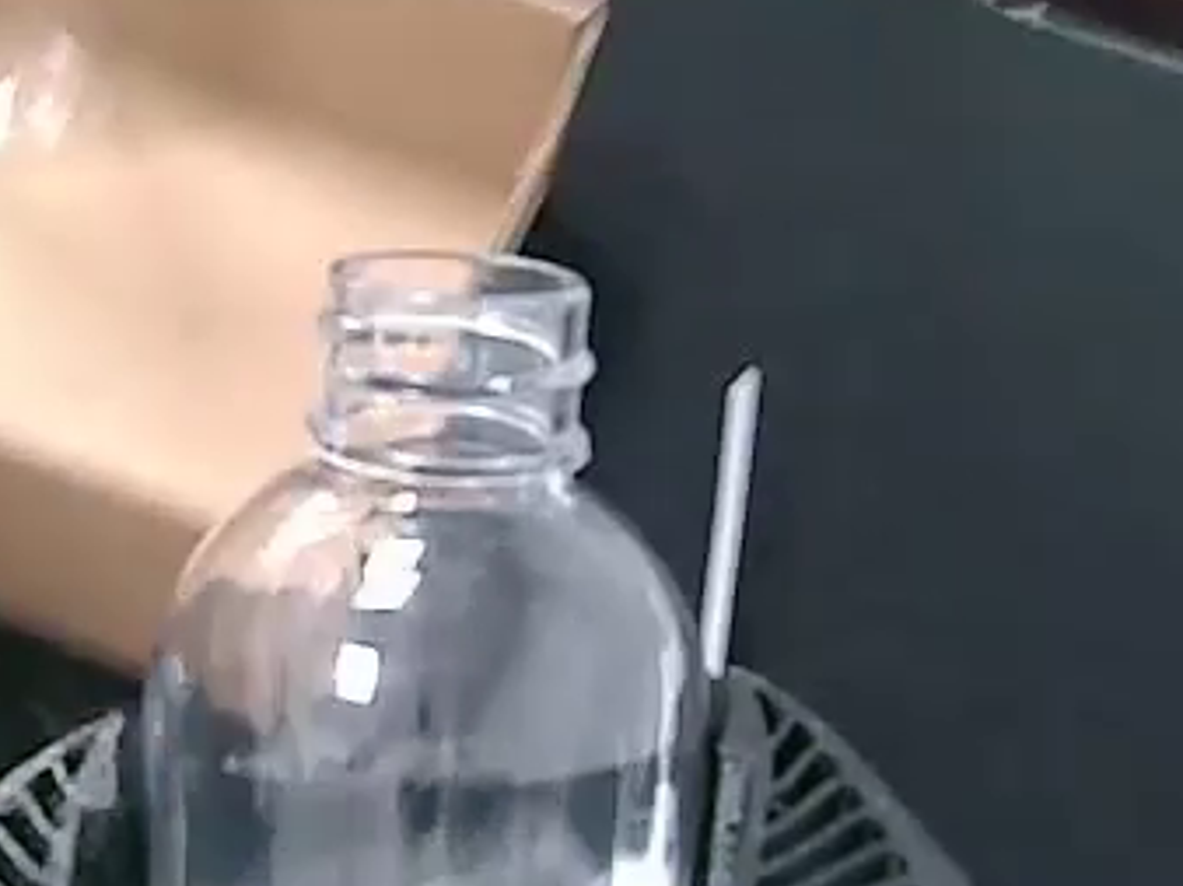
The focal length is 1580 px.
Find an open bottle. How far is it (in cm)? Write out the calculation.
Position in the image: (404, 793)
Edge pixels: (145, 789), (679, 831)
Apparent size = sqrt((679 - 145)^2 + (831 - 789)^2) = 536 px
Real size: about 4.1 cm
Depth = focal length * real size / apparent size = 1580 * 4.1 / 536 = 12.1 cm
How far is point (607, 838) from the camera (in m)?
0.116
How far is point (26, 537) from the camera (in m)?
0.237
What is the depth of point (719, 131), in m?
0.359
